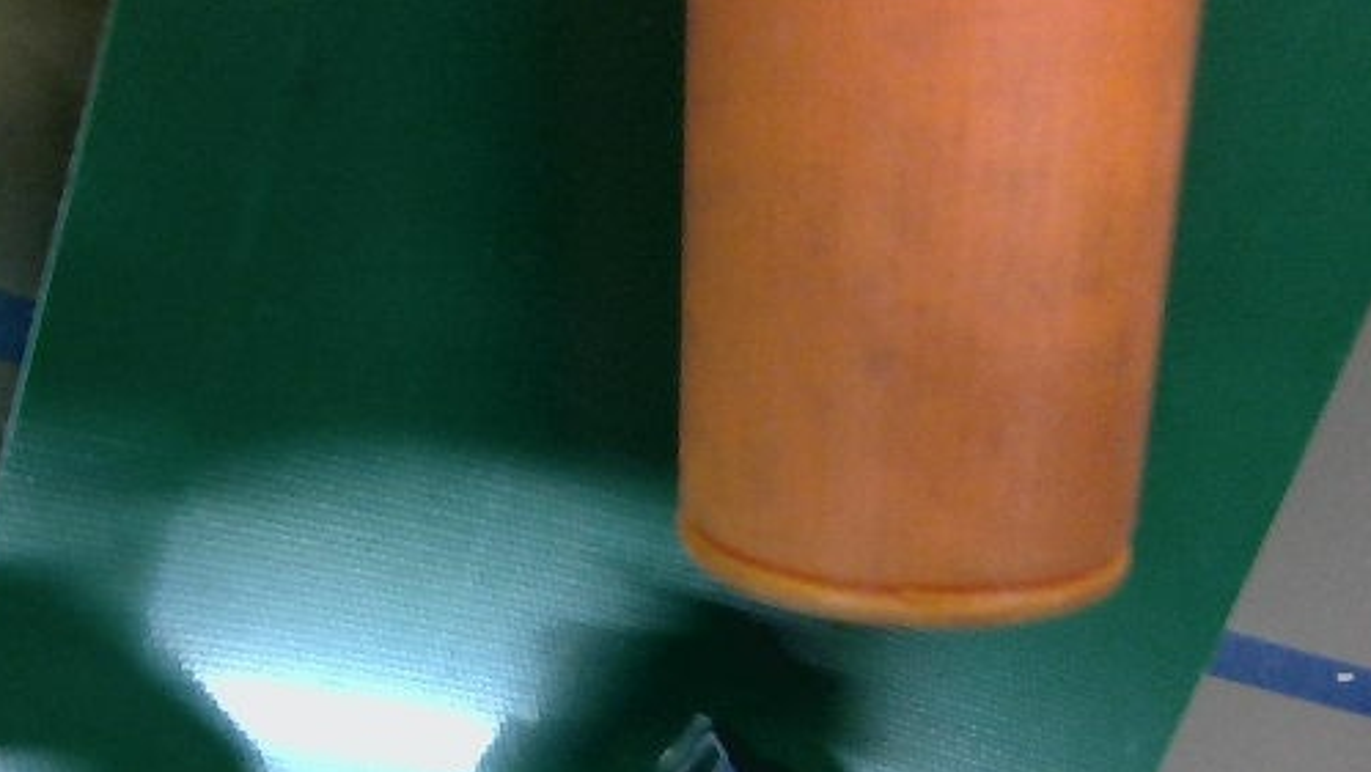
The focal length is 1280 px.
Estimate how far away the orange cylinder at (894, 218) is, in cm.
11.3
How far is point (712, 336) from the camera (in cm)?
12.0
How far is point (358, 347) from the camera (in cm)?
13.8
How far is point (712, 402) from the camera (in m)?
0.121
